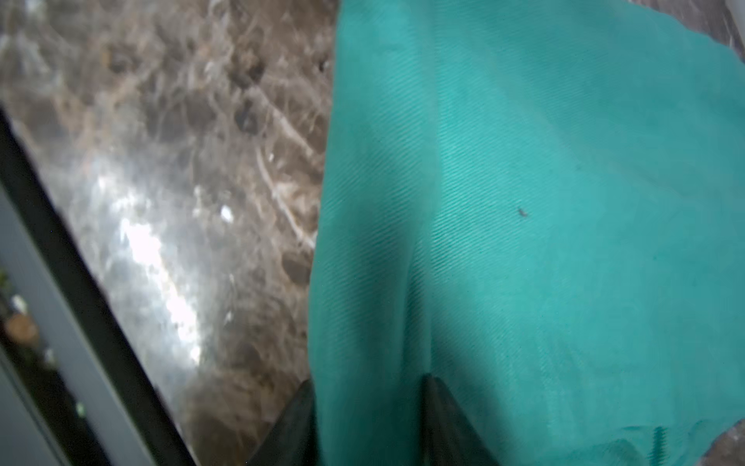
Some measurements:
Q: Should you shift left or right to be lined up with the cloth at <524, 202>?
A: Right, as far as I can tell.
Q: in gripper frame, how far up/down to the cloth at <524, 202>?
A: Go 0.050 m up.
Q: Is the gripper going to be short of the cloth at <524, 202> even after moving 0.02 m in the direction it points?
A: Yes.
